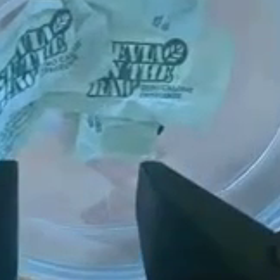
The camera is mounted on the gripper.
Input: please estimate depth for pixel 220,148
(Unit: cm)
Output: 20.7 cm, roughly.
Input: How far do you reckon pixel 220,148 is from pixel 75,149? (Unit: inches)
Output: approx 2.0 in
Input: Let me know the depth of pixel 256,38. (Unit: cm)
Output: I'd say 18.1 cm.
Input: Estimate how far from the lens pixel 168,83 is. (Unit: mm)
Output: Around 170 mm.
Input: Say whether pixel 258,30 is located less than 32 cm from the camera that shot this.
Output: Yes.
